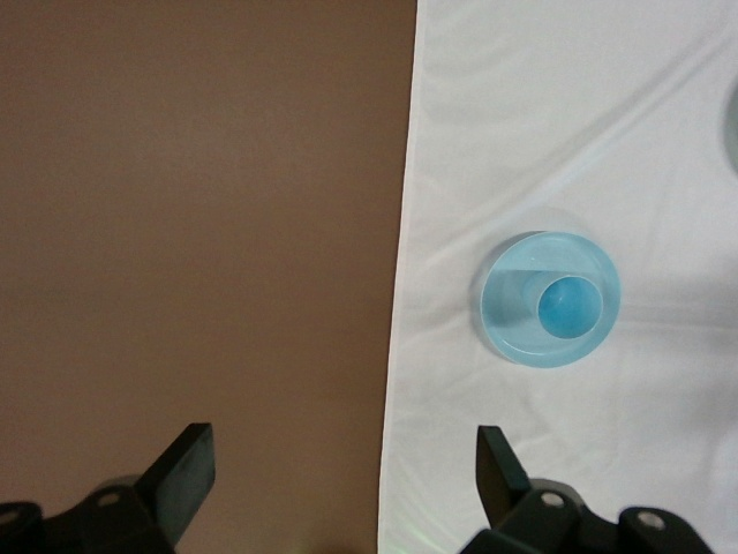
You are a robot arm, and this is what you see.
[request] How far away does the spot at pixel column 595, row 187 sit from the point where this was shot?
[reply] Estimated at 56.6 centimeters.
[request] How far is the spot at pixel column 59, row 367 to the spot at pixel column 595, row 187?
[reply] About 75.6 centimeters, straight-line.
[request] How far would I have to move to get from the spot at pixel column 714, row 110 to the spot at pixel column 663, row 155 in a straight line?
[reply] My estimate is 7.7 centimeters.
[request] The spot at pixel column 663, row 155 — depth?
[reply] Estimated at 55.8 centimeters.
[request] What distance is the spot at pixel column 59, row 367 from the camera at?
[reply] I'd say 61.1 centimeters.
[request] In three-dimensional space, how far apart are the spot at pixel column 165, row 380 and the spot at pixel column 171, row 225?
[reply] About 21.5 centimeters.
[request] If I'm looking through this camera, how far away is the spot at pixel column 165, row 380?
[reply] It's roughly 61.6 centimeters from the lens.
